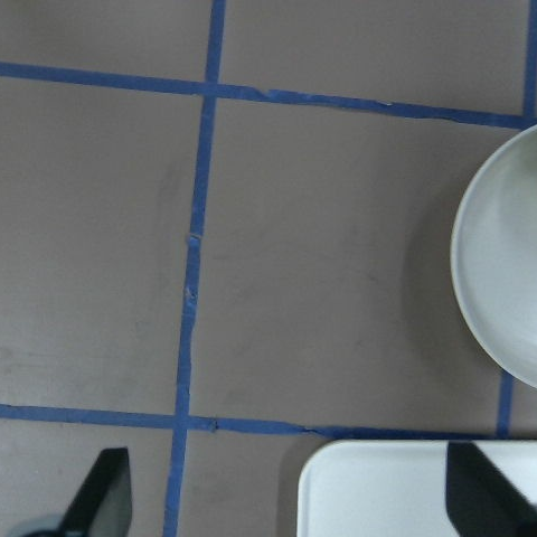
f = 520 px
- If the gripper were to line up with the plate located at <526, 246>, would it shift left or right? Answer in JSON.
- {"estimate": "right"}
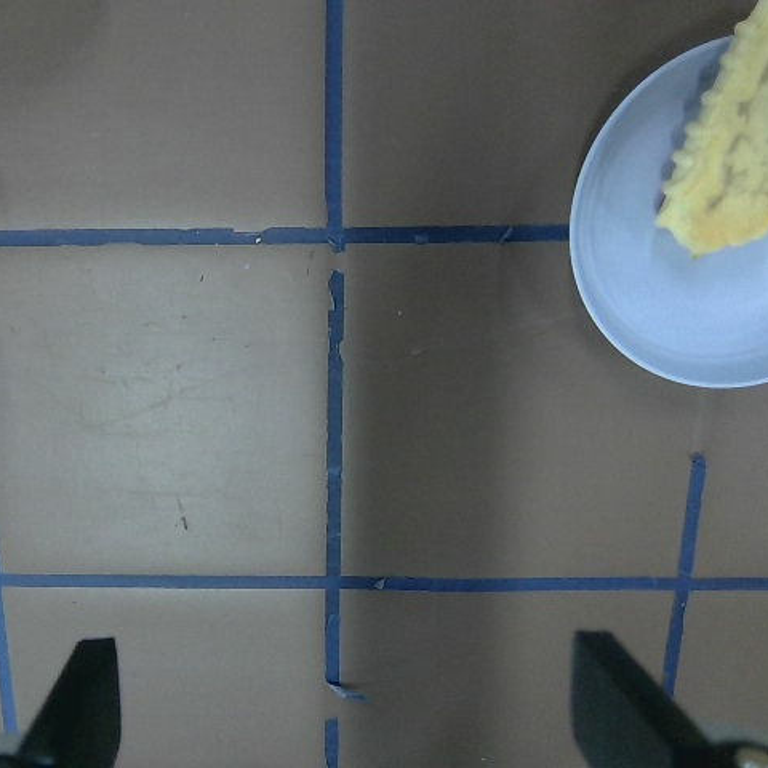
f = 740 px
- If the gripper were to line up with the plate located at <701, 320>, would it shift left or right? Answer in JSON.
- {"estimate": "right"}
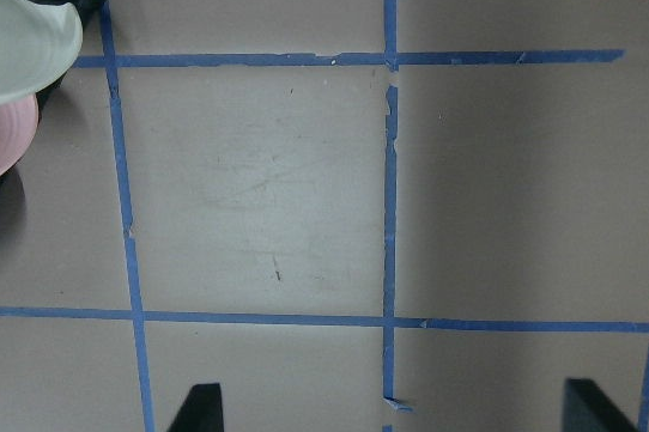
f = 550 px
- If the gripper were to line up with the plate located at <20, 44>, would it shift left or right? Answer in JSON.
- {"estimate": "left"}
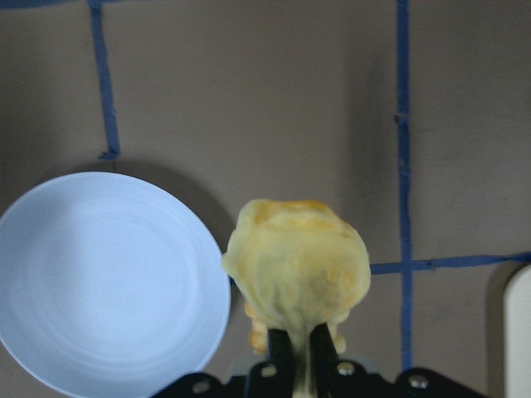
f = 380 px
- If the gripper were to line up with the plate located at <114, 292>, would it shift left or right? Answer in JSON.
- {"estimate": "left"}
